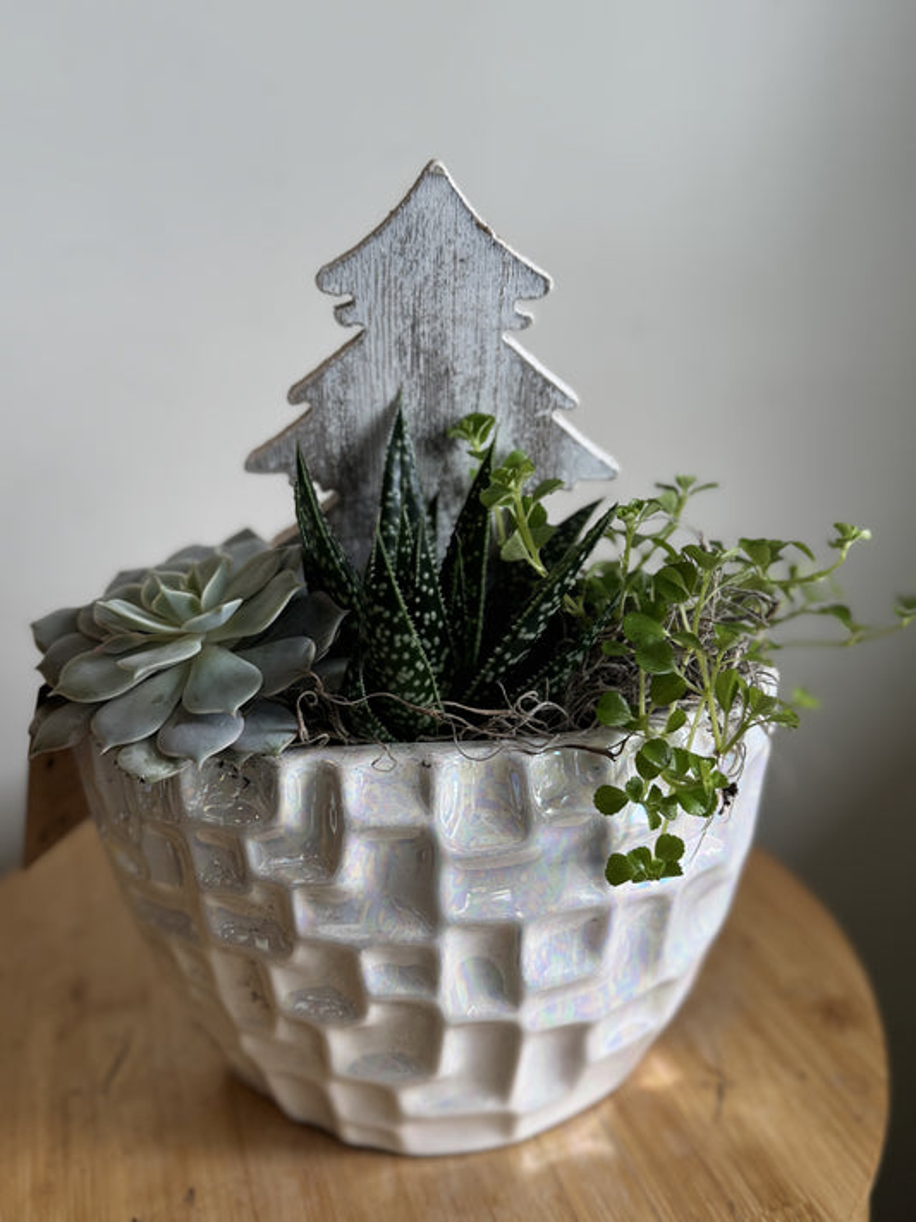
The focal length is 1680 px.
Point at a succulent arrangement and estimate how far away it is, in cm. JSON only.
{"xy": [451, 638], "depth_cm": 48.2}
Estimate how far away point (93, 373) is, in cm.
68.3
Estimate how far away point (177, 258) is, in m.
0.671
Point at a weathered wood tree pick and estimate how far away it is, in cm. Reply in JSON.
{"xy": [428, 361], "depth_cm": 51.2}
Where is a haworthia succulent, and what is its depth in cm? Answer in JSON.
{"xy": [468, 573], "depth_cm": 49.3}
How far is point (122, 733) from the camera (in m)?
0.447
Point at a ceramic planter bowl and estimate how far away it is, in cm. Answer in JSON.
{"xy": [416, 928], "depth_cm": 45.7}
